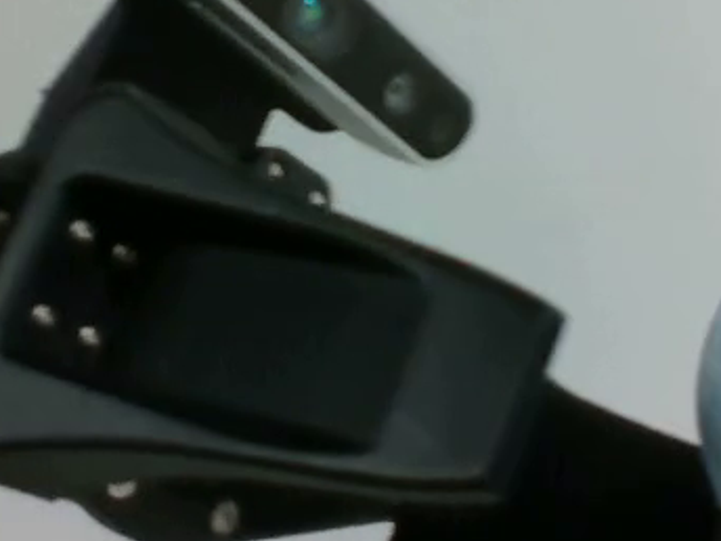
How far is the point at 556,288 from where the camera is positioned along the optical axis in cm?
72.5

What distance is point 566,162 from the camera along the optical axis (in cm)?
70.8

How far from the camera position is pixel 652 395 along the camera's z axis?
29.03 inches

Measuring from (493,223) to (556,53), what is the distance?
10.0cm

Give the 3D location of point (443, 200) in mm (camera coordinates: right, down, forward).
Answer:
(47, -40, 714)

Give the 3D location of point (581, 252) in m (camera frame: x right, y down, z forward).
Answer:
(0.125, -0.010, 0.719)

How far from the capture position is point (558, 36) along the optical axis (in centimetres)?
69.1

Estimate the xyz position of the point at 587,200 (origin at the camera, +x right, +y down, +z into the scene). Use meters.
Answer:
(0.127, -0.040, 0.712)

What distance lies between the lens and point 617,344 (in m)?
0.731

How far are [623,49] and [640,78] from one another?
0.019 m

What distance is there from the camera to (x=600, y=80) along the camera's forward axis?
0.694 metres

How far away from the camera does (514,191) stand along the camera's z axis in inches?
28.03

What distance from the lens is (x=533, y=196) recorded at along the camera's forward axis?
712mm

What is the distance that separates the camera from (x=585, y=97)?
2.273 ft
